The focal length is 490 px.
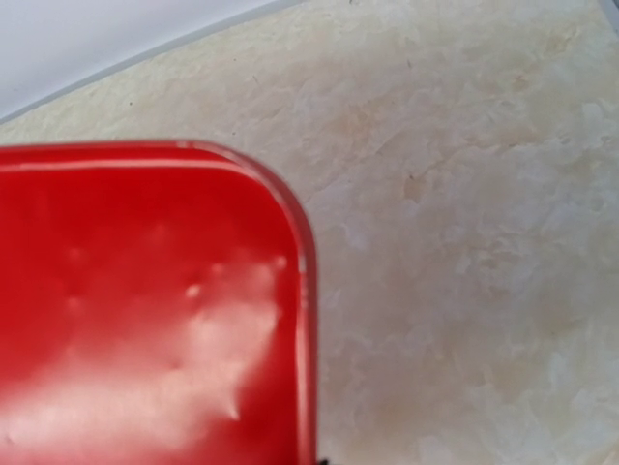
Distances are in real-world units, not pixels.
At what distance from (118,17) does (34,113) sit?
0.548 ft

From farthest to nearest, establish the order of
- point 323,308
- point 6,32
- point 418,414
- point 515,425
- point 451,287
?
point 6,32 > point 323,308 > point 451,287 > point 418,414 > point 515,425

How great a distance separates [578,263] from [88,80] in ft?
1.772

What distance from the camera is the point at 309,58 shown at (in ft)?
1.379

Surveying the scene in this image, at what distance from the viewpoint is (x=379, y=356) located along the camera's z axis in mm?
289

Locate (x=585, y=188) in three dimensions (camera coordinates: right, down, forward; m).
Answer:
(0.177, -0.028, 0.285)

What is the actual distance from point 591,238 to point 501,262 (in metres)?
0.057

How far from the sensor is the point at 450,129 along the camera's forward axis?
0.339 meters

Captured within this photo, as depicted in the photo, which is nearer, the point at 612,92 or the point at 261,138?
the point at 612,92

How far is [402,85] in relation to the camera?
370mm

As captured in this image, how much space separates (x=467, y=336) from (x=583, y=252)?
87 mm

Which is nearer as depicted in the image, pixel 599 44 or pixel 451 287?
pixel 451 287

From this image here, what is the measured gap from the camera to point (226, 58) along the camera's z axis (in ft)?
1.513

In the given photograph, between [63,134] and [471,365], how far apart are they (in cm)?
47.7

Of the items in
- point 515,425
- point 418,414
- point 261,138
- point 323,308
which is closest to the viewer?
point 515,425

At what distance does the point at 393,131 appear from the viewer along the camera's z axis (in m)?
0.355

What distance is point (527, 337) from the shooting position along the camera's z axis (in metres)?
0.263

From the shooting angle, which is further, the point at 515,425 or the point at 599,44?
the point at 599,44

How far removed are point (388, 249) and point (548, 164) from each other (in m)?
0.120

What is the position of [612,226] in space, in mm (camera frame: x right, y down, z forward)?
(186, -4, 269)

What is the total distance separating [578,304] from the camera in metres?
0.259

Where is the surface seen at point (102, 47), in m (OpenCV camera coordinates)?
(-0.240, -0.219, 0.539)

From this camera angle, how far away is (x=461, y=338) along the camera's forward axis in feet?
0.907
